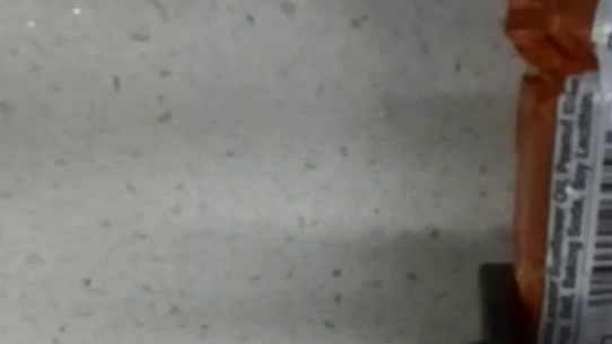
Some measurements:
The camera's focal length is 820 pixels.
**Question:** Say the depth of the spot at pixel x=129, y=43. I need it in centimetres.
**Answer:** 18.2 centimetres

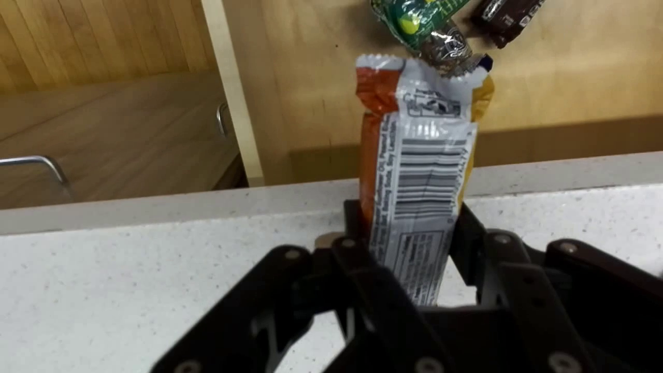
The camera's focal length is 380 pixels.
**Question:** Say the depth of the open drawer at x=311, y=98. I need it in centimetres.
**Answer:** 33.7 centimetres

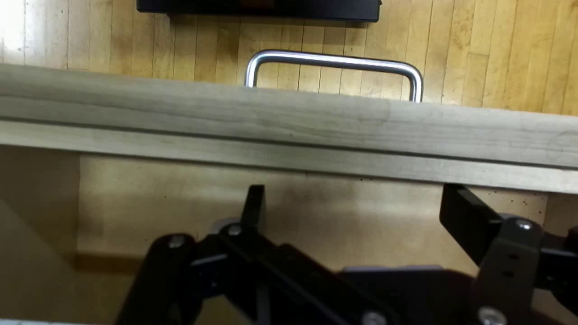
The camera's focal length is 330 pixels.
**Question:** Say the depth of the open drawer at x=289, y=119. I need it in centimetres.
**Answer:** 12.8 centimetres

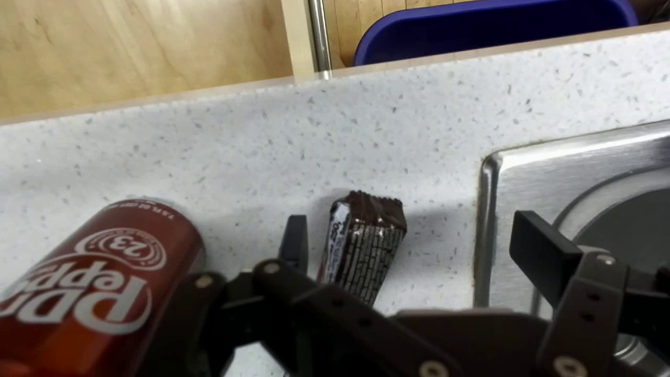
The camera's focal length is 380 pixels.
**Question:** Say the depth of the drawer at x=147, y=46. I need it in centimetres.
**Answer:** 30.0 centimetres

